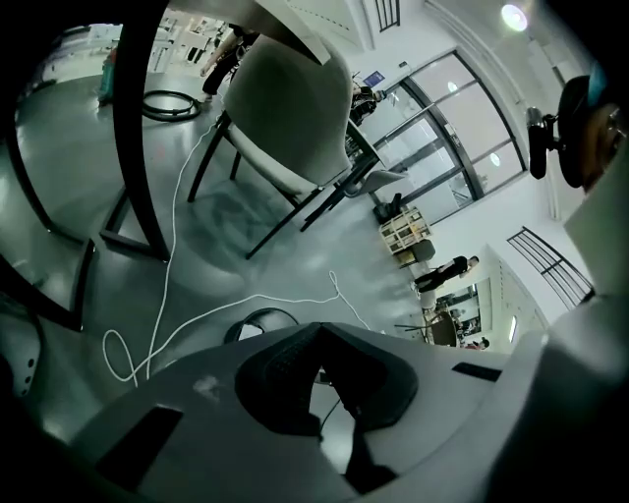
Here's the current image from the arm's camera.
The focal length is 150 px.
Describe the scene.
A tilted wide-angle view shows a large indoor room with a shiny floor, a pale chair with dark legs and a white cable lying across the floor. People and large dark-framed windows or doors are visible in the background. Parts of the gripper fill the bottom of the view.
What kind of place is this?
An indoor workspace or lab
Distance from the point at column 418, row 205 to the grey chair @ column 295, row 117? [centimeters]
About 423.5 cm, straight-line.
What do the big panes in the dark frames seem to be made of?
Glass
For the log: distance between the point at column 442, row 326 and the point at column 296, row 265? [centimeters]
Best guess: 198.0 cm.
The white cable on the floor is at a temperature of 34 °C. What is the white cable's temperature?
34 °C
Please tell me the depth of the point at column 296, row 265 as seen from the camera. [centimeters]
Close to 94.1 cm.
